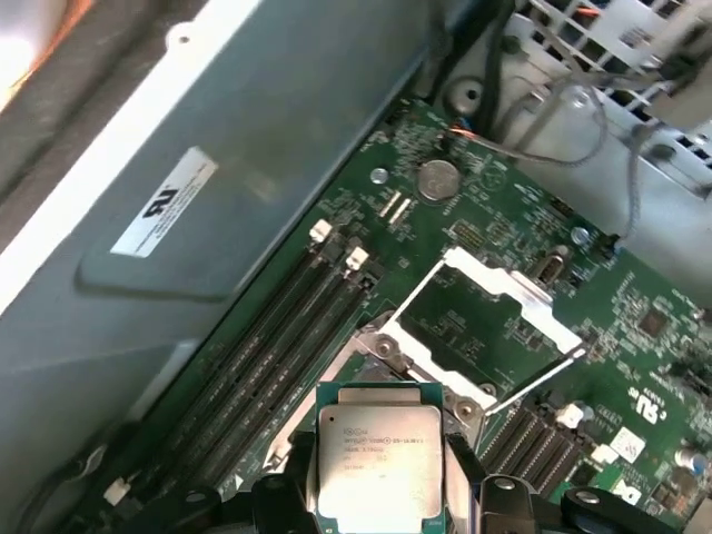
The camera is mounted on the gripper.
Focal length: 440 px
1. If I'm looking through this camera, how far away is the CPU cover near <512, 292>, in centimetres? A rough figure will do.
about 16 cm
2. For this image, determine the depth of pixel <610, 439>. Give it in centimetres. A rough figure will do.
about 20 cm
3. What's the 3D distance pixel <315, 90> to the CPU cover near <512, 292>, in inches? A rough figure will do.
about 4 in
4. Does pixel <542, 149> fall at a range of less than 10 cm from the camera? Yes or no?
no
